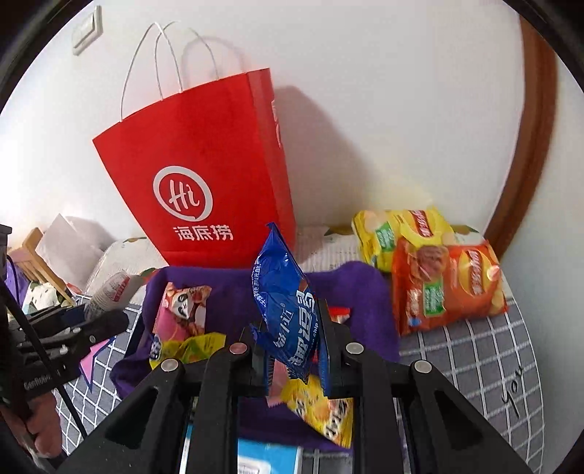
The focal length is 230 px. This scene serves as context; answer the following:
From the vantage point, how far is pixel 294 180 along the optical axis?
359 mm

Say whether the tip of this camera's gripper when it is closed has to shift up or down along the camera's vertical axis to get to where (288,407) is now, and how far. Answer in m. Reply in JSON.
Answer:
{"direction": "down", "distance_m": 0.140}

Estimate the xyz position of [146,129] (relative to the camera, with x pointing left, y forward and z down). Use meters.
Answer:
(0.160, 0.175, -0.127)

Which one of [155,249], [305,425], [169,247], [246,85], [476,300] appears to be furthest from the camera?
[155,249]

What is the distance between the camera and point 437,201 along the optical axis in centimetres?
36.9

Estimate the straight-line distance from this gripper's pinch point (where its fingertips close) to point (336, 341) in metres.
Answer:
0.048

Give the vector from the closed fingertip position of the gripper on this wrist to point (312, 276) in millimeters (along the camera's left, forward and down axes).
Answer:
(-20, 160, 0)

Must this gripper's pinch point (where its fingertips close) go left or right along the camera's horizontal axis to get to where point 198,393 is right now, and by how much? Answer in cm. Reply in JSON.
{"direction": "left", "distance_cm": 3.6}

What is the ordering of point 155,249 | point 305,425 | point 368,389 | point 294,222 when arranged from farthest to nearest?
point 155,249 > point 294,222 > point 305,425 > point 368,389

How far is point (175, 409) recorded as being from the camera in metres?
0.049

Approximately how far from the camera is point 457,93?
0.715ft

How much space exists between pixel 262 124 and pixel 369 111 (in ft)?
0.576

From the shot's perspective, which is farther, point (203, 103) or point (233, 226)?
point (233, 226)

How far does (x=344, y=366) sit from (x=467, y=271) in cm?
25.3

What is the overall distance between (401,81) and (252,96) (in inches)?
8.80

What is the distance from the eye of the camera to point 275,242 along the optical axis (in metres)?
0.098

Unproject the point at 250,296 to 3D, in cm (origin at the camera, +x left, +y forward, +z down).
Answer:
(6.3, 30.2, 6.6)

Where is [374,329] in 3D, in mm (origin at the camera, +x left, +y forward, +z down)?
(-87, 228, 90)

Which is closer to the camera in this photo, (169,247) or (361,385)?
(361,385)

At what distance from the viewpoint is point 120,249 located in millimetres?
433

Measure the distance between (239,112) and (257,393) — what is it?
8.15 inches

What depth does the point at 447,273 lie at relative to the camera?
9.02 inches

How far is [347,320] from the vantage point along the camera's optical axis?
0.855ft

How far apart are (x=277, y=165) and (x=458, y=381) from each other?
356 mm

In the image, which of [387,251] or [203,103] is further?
[387,251]

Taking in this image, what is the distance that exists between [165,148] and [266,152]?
0.113 meters

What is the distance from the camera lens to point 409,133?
11.21 inches
